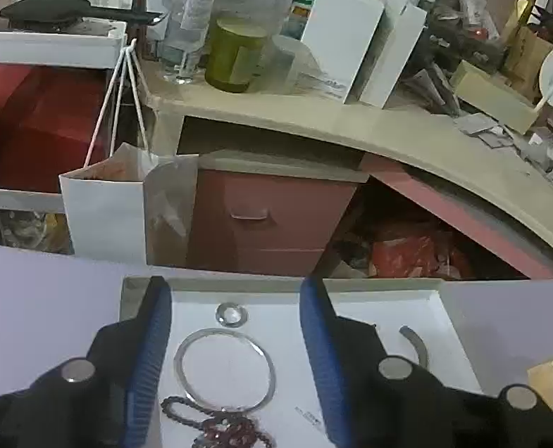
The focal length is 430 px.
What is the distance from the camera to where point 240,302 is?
345mm

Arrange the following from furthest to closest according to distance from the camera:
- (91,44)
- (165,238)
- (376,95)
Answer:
1. (376,95)
2. (165,238)
3. (91,44)

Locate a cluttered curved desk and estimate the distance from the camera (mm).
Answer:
[379, 139], 672 mm

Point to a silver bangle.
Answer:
(224, 368)

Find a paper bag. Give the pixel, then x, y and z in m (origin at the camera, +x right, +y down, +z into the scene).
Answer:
[111,209], at (-0.216, -0.016, 0.542)

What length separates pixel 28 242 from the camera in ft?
2.269

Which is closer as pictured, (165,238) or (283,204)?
(165,238)

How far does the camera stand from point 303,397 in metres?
0.303

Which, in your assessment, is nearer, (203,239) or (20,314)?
(20,314)

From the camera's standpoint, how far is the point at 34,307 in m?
0.281

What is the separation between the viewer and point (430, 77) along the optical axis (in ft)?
2.840

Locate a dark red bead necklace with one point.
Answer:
[234,442]

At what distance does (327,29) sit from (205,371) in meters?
0.548

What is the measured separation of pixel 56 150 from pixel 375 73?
53.5 centimetres

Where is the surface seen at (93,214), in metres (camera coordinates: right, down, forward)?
(-0.245, -0.010, 0.546)

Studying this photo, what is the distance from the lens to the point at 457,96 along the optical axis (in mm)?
862

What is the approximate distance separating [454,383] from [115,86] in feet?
1.638

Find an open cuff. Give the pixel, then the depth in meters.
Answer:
(414, 343), 0.368 meters

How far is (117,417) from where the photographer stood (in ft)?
0.214

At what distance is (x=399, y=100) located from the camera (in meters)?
0.822

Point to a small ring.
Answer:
(231, 314)

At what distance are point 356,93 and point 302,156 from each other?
6.41 inches

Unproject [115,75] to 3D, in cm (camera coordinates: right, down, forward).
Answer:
(-19.4, -17.9, 47.8)
